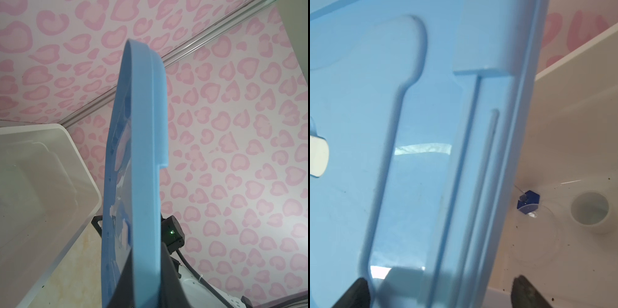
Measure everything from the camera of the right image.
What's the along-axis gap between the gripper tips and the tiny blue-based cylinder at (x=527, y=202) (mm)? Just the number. 238
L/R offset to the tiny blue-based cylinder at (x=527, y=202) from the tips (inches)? right by 6.4
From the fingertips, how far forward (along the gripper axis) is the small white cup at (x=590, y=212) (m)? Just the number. 0.142
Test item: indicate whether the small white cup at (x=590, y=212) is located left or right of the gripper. right
